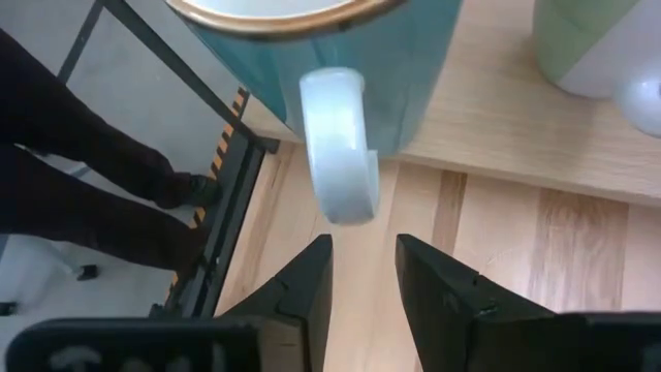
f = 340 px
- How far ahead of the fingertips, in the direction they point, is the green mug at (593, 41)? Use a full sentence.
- The approach depth from the fingertips to the green mug at (593, 41) is about 4.5 cm.
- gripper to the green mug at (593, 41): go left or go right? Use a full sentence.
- To bring the tool in line with the green mug at (593, 41), nudge it right.
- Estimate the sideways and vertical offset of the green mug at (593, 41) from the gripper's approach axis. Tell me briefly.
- Move 9.1 cm right and 6.4 cm up.
